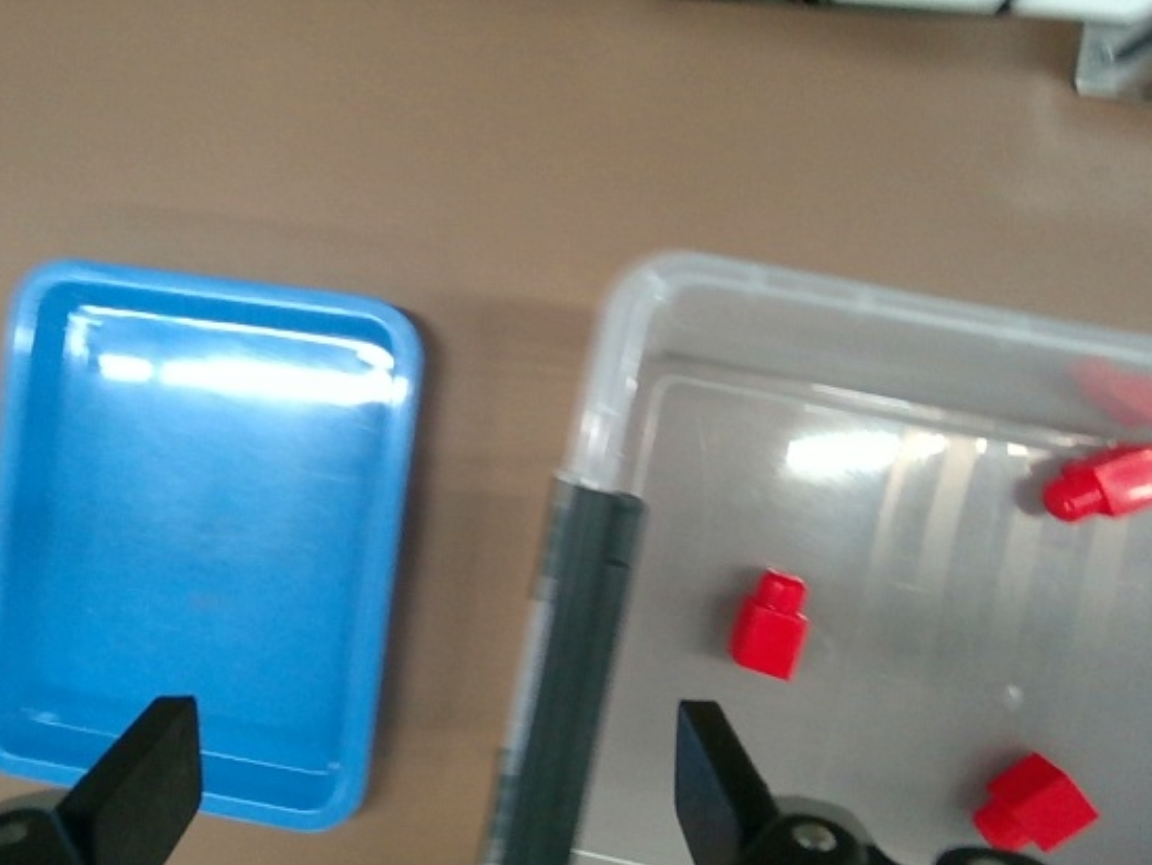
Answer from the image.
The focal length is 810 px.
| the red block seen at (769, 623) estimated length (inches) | 2.3 |
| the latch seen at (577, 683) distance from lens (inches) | 13.4 |
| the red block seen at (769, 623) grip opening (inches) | 1.6 |
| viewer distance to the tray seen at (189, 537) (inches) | 20.9 |
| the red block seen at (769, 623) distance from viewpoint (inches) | 18.2 |
